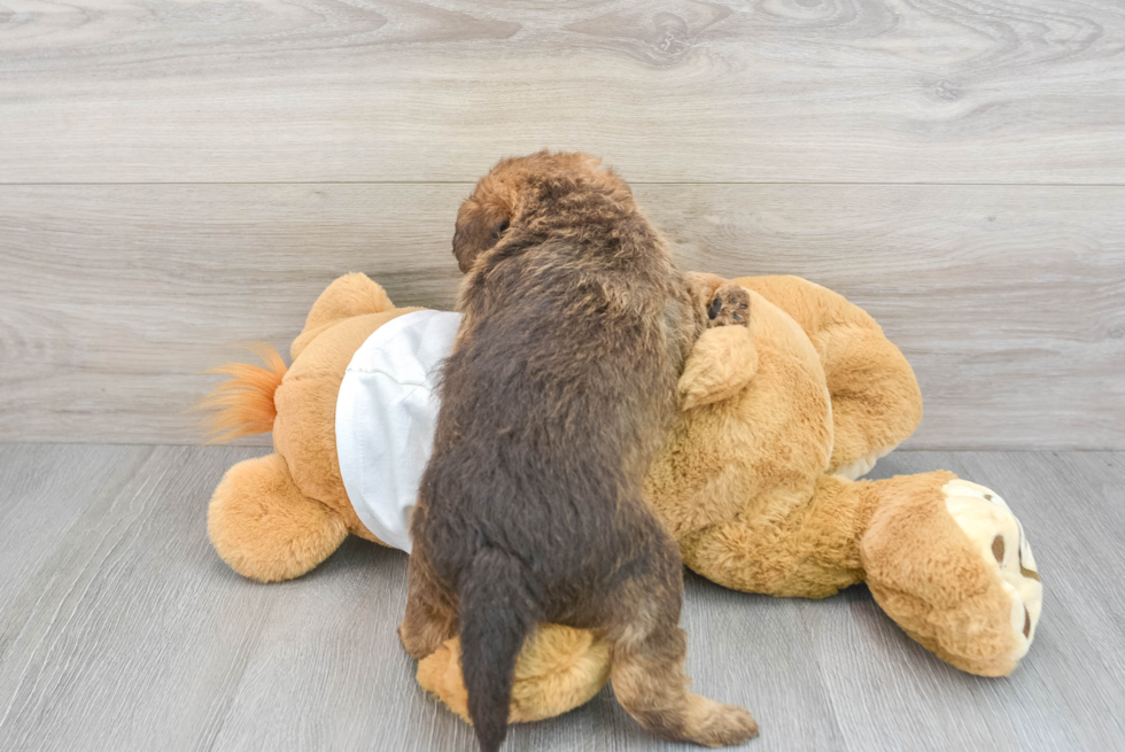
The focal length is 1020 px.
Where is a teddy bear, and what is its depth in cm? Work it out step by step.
Pixel: (701, 480)
Edges: (214, 428), (1017, 520)
Size in pixels = √((1017 − 214)² + (520 − 428)²) = 808 px
Physical size ≈ 54.0 cm
Distance = focal length × physical size ÷ size in pixels = 1020 × 54.0 ÷ 808 = 68.2 cm
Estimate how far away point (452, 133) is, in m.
0.775
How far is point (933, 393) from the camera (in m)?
0.865
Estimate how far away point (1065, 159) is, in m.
0.782
